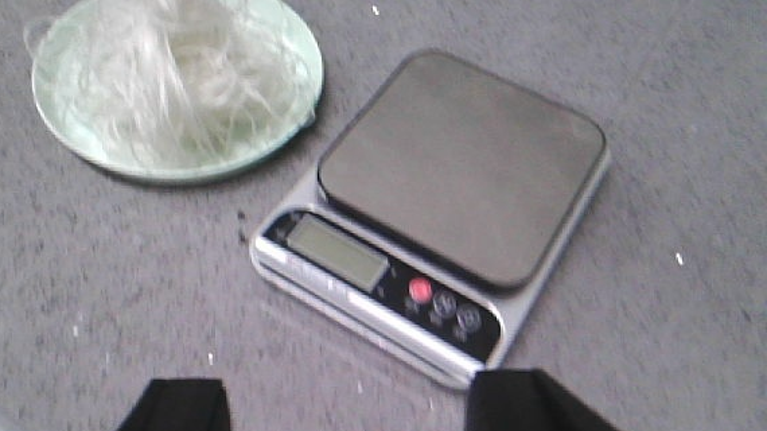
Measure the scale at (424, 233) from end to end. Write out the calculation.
True span ≈ 14.2 cm
Edges: (334, 143), (549, 272)
Span in the image = √((549 - 334)² + (272 - 143)²) = 251 px
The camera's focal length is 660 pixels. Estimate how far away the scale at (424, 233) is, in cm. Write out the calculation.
Depth = focal length · true span / span in the image = 660 · 14.2 / 251 = 37.3 cm
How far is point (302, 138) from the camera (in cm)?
43.6
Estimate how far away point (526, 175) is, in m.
0.387
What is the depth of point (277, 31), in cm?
47.1
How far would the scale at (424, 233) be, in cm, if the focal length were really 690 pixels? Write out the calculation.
Depth = focal length · true span / span in the image = 690 · 14.2 / 251 = 39.0 cm
